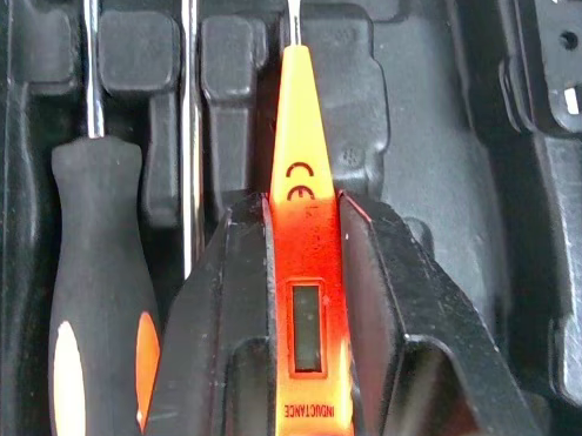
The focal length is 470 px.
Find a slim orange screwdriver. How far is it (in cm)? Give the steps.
Pixel: (314, 376)
Edge pixels: (271, 211), (338, 211)
Size in pixels = 338 - 271 = 67 px
Physical size ≈ 1.4 cm
Depth = focal length × physical size / size in pixels = 470 × 1.4 / 67 = 9.8 cm
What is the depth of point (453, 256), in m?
0.121
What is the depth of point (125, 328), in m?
0.096
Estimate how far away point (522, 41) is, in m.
0.111
